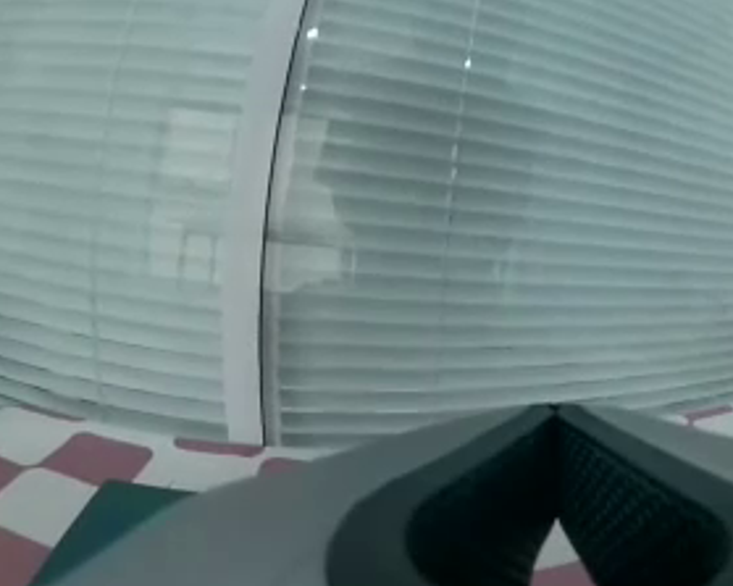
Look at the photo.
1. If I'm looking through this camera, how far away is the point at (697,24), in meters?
0.281 m
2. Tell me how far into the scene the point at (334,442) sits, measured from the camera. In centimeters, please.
40.8 cm
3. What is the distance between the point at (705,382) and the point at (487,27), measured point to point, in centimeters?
50.9 cm
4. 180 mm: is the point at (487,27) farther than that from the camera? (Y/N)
Y
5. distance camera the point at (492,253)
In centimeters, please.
36.3 cm
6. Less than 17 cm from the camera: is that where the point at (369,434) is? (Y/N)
N
